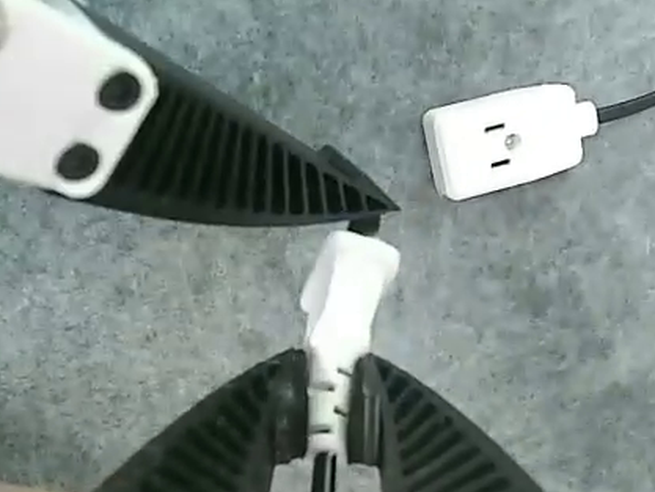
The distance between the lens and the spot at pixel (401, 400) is 12 cm.
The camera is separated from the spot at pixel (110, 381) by 26 cm.
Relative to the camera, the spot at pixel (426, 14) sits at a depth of 24 cm.
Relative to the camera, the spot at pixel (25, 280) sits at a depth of 25 cm.
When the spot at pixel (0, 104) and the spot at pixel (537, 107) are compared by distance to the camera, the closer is the spot at pixel (0, 104).
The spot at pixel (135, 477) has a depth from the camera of 10 cm.
